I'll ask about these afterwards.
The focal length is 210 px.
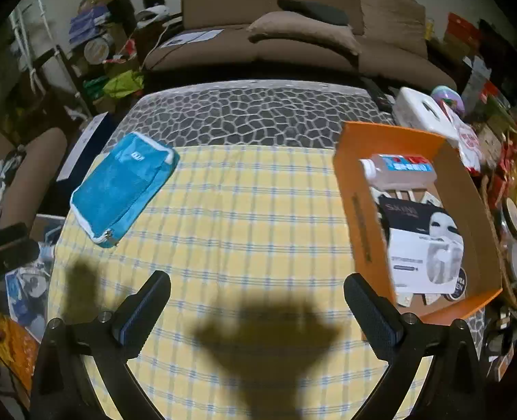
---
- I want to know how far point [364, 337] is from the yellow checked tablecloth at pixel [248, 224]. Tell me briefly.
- Roughly 23.1 cm.
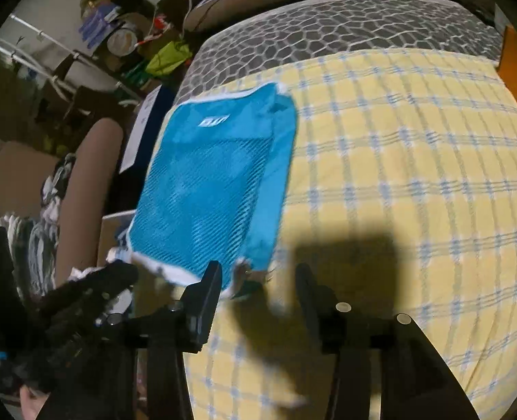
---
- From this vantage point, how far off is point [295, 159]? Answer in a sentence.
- I'd say 18.4 cm.
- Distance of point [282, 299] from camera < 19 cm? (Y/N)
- Y
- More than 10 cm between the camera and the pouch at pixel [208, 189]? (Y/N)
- Y
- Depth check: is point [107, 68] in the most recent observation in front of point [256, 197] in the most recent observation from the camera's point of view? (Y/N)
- N
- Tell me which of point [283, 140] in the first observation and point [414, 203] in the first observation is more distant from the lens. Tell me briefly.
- Point [283, 140] in the first observation, by depth.
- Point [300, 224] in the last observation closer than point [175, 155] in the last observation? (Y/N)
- Y
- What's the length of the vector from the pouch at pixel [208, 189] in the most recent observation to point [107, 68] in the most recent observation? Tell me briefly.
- Roughly 119.4 cm in a straight line.
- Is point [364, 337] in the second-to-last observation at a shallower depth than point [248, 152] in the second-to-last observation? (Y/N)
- Y
